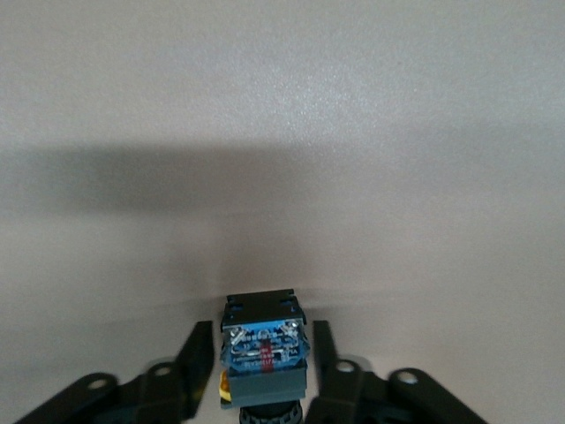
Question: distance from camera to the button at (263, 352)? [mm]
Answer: Roughly 141 mm.

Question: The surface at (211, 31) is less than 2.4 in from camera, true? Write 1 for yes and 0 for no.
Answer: 0

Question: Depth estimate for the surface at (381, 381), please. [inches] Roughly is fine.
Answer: 5 in.

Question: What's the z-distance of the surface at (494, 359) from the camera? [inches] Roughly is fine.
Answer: Around 7 in.

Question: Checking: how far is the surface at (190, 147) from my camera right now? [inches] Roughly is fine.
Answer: Estimated at 6 in.

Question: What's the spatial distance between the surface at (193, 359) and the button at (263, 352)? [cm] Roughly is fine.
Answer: Just about 3 cm.

